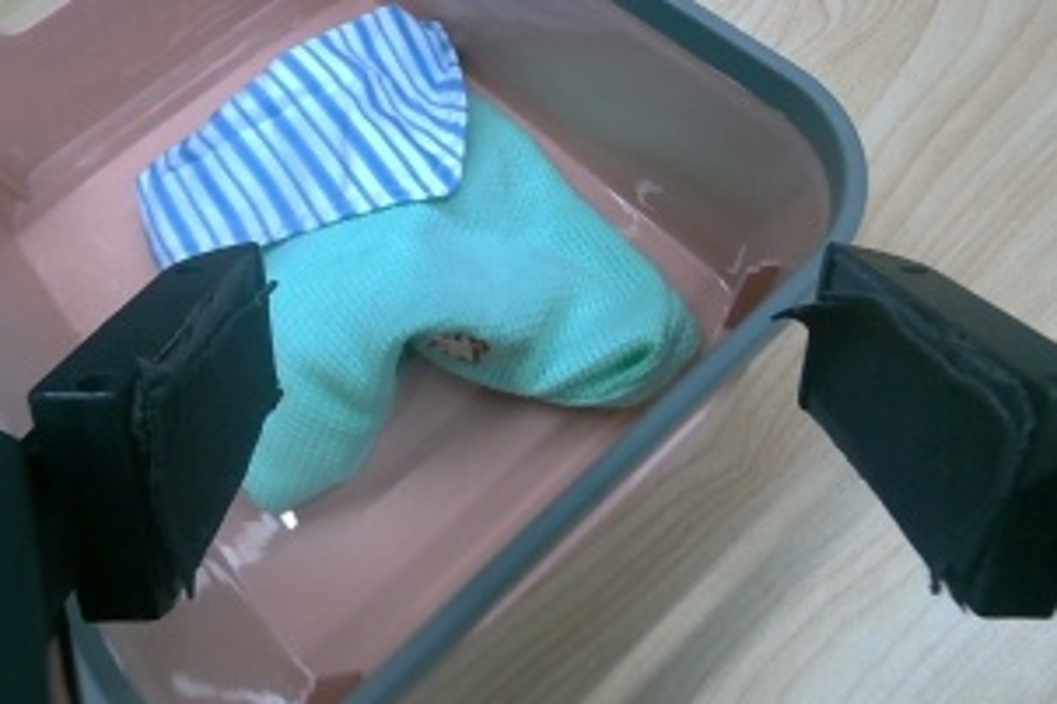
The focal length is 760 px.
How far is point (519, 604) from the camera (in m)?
0.214
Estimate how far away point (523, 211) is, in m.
0.250
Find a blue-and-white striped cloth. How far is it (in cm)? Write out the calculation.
Position in the image: (334, 141)
Opposite edges: (145, 173), (463, 88)
Apparent size = √((463 - 145)² + (173 - 88)²) = 329 px
Actual size ≈ 11.5 cm
Depth = focal length × actual size / apparent size = 760 × 11.5 / 329 = 26.6 cm
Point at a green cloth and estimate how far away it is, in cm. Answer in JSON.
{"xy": [488, 278], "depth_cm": 21.5}
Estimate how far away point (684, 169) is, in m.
0.229
